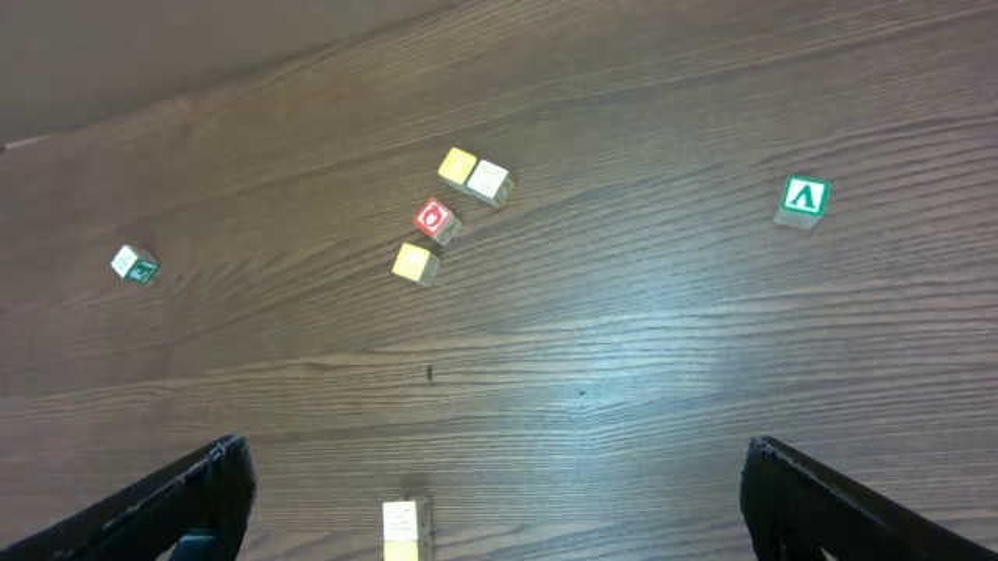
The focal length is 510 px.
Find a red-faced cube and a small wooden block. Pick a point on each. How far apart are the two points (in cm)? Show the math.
Red-faced cube: pixel (438, 223), depth ~ 47.2 cm
Small wooden block: pixel (417, 264), depth ~ 46.8 cm
Difference across the image ~ 4.3 cm
Depth difference = 47.2 - 46.8 = 0.4 cm
Total distance = sqrt(difference across the image**2 + depth difference**2) = sqrt(4.3**2 + 0.4**2) = 4.3 cm
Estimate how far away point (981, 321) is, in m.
0.359
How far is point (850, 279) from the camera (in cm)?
39.0
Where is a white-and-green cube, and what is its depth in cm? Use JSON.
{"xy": [133, 264], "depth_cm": 57.5}
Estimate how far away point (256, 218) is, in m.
0.578
